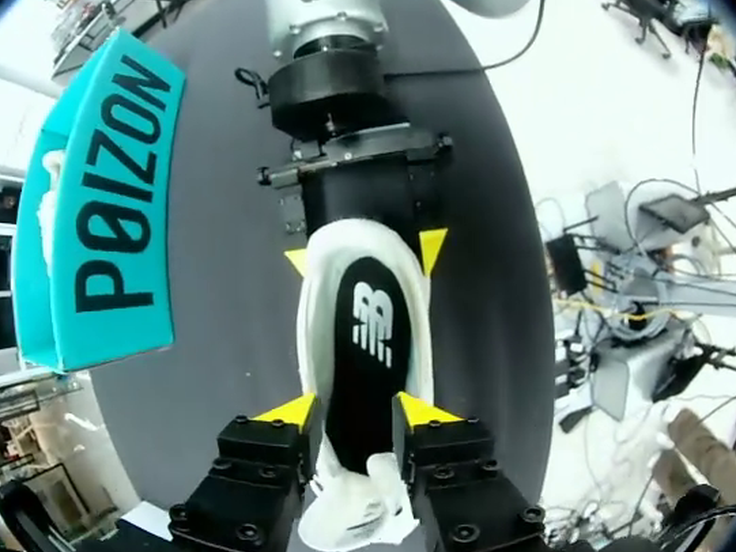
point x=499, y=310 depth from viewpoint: 23 cm
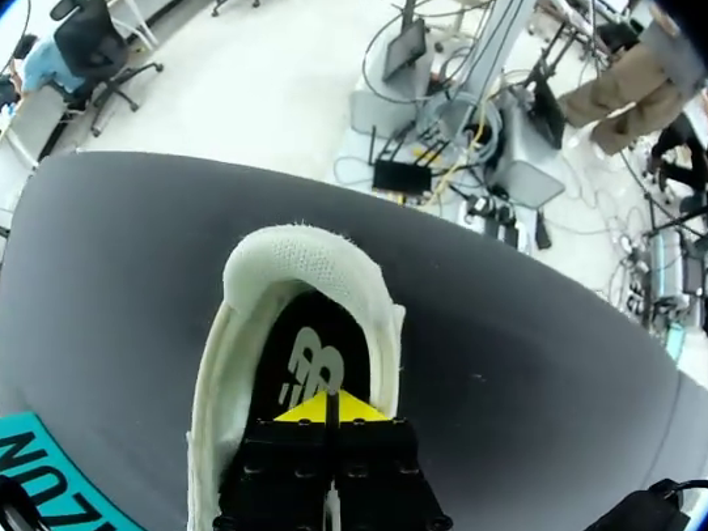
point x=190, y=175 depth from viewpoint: 20 cm
